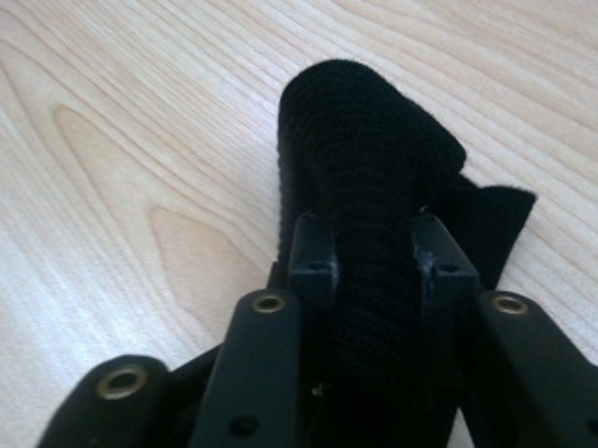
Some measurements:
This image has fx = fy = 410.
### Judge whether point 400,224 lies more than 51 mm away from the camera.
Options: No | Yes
Yes

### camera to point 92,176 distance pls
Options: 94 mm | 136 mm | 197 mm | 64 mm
136 mm

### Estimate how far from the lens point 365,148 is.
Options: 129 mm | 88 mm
88 mm

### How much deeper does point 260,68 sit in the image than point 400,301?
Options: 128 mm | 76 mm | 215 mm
76 mm

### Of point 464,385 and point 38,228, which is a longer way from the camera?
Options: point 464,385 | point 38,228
point 38,228

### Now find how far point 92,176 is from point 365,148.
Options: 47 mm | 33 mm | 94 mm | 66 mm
94 mm

